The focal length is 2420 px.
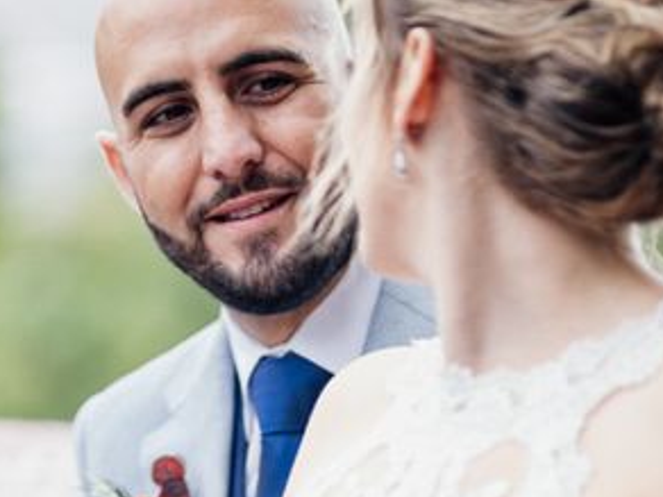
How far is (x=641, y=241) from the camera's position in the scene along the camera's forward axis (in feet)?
7.33

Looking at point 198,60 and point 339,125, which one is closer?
point 339,125

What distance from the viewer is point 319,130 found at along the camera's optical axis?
2.91 m

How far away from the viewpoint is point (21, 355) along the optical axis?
30.7m

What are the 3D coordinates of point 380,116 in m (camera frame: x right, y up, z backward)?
(0.04, 0.12, -2.17)

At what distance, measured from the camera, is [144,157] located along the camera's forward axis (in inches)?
116

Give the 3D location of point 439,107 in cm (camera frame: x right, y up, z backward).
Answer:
(9, 12, -213)

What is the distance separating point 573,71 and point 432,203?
208mm

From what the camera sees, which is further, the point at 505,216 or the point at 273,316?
the point at 273,316

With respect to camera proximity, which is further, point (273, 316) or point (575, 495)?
point (273, 316)

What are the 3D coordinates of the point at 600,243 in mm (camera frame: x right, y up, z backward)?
(237, 4, -2128)

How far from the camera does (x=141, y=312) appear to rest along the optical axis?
31.1 meters

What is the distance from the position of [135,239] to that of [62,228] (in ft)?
5.65

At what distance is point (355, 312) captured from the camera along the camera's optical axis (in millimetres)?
2997

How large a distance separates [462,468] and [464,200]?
24 cm

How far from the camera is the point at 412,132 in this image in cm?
214

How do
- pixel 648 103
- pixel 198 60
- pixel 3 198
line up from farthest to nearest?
pixel 3 198 → pixel 198 60 → pixel 648 103

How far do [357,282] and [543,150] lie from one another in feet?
3.23

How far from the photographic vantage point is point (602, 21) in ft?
6.64

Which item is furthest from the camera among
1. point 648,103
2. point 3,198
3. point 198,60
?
point 3,198

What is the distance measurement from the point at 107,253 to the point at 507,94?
104ft

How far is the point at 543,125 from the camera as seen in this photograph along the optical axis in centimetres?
203

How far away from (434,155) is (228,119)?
780 mm
